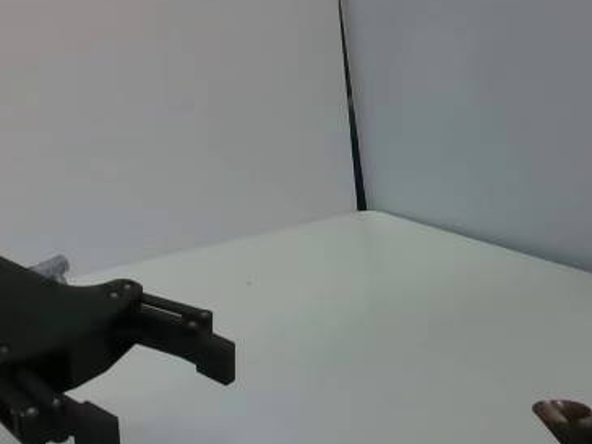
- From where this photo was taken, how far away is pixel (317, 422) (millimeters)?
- 531 millimeters
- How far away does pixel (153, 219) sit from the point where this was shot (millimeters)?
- 937 millimeters
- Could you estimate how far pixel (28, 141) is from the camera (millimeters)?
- 875 millimeters
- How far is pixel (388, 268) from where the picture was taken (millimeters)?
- 800 millimeters
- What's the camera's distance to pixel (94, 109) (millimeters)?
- 893 millimeters
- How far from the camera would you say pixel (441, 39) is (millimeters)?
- 843 millimeters
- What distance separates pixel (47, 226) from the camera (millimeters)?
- 897 millimeters
